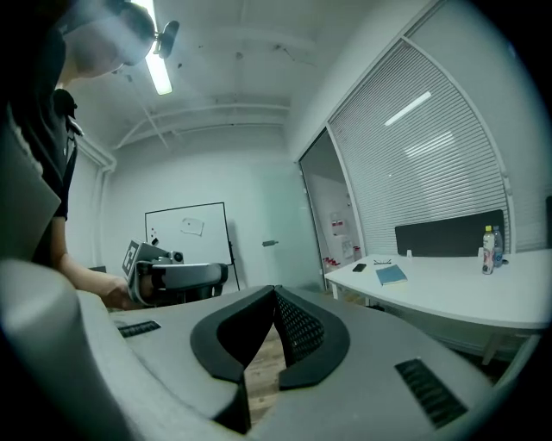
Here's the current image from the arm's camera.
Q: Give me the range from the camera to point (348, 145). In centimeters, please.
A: 119.5 cm.
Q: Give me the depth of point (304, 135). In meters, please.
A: 1.848 m.
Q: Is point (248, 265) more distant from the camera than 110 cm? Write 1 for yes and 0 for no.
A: 1
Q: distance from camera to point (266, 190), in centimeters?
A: 199.6 cm.
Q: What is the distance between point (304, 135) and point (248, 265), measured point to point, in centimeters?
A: 226.1 cm.
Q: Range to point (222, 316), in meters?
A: 0.055 m.
